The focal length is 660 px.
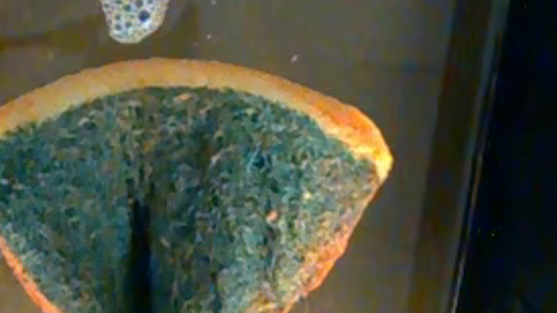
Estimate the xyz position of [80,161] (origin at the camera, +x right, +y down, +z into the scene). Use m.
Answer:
(-0.024, 0.001, 0.079)

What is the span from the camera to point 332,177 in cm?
8.6

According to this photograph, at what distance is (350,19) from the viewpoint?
0.529 ft

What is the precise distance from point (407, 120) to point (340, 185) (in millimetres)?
87

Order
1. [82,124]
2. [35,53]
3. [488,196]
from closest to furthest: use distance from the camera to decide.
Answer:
[82,124] < [35,53] < [488,196]

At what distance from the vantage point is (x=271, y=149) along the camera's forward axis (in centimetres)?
8.2

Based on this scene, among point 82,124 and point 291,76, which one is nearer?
point 82,124

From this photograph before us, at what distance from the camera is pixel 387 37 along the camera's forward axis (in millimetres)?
164

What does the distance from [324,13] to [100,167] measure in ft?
0.308

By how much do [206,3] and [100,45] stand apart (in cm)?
2.7

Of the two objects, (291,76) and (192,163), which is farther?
(291,76)

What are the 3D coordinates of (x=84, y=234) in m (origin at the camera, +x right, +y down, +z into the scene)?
(-0.024, 0.010, 0.079)

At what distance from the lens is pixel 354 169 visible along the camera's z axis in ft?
0.286

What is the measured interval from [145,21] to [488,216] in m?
0.095

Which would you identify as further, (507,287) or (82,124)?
(507,287)

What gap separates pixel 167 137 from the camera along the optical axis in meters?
0.079

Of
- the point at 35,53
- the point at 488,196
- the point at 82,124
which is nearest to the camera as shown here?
the point at 82,124

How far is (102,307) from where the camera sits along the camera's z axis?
0.080 meters

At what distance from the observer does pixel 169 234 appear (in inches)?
3.14

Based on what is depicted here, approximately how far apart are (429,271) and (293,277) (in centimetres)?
10.0

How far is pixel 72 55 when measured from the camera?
0.486ft

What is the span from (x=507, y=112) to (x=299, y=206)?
9.9 centimetres

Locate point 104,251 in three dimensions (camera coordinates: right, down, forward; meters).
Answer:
(-0.021, 0.012, 0.080)
